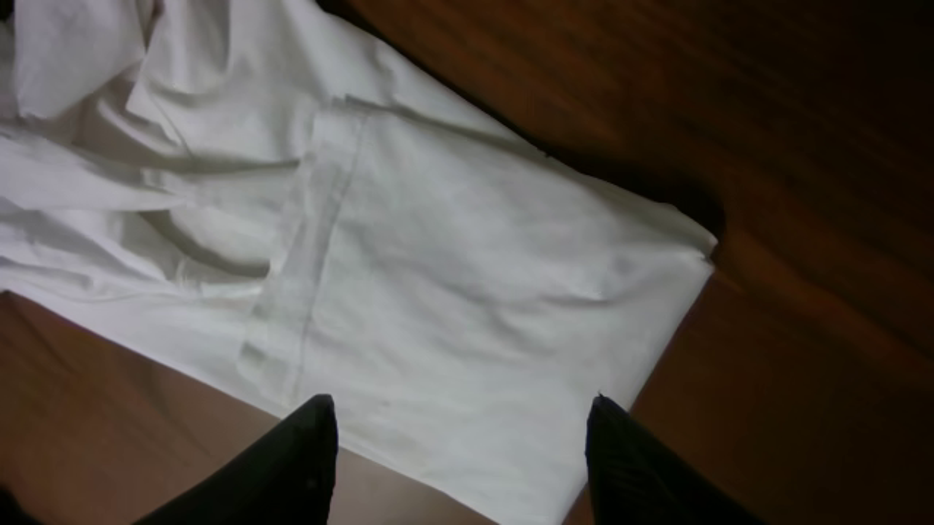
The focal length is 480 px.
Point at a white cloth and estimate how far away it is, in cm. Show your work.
Position in the image: (472, 298)
Opposite edges: (241, 398), (401, 58)
Apparent size = √((401 − 241)² + (398 − 58)²) = 376 px
True size ≈ 21.0 cm
Depth = focal length × true size / apparent size = 480 × 21.0 / 376 = 26.8 cm
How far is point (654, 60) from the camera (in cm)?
21.1
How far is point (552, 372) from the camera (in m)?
0.246
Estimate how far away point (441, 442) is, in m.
0.261
